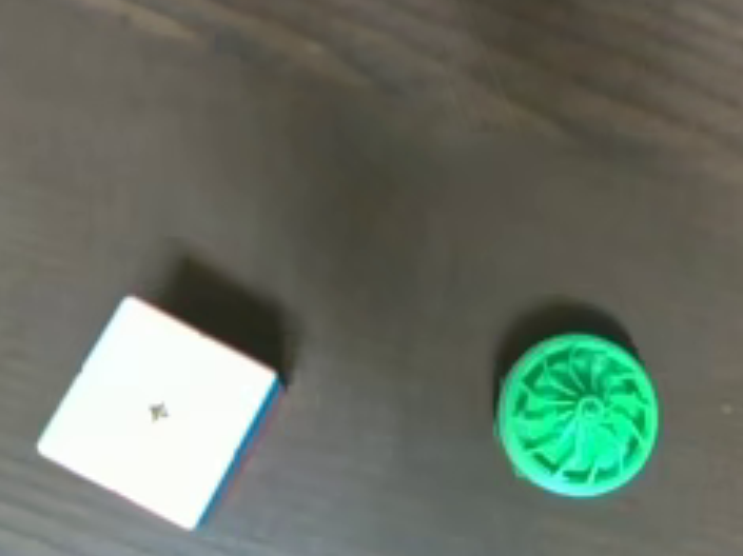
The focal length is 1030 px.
[request] To pick up the green round toy, how wide is it across?
[reply] About 5 cm, judging by the image.
